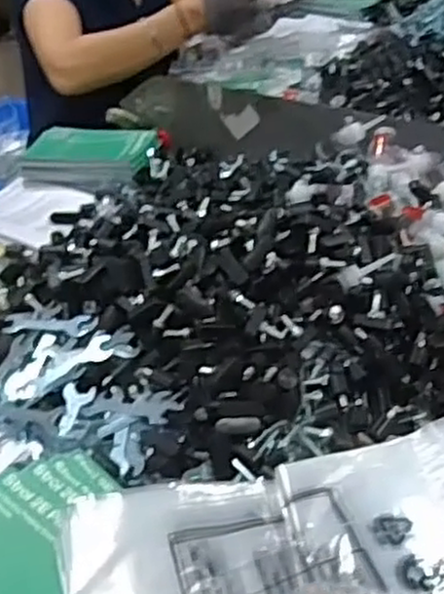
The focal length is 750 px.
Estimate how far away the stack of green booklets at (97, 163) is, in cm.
110.7
